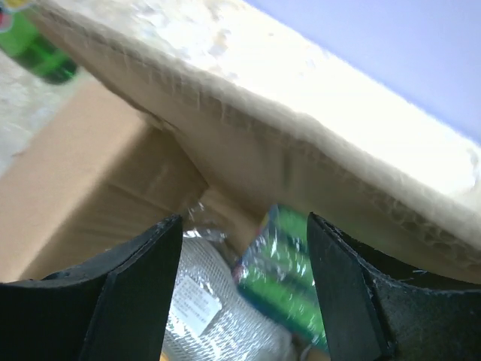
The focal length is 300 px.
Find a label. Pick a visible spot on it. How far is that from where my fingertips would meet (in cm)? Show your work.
Where the fingertips would meet: pixel (243, 220), depth ≈ 14.9 cm
Label: pixel (194, 306), depth ≈ 32.1 cm
Forward = object depth − fingertip depth = 32.1 − 14.9 = 17.2 cm
Right of the fingertips ≈ -5.5 cm
Down from the fingertips ≈ 11.4 cm
Straight-line distance = √(forward² + right² + down²) = √(17.2² + (-5.5)² + 11.4²) = 21.4 cm
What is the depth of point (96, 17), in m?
0.43
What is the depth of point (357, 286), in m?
0.08
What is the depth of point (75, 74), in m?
0.40
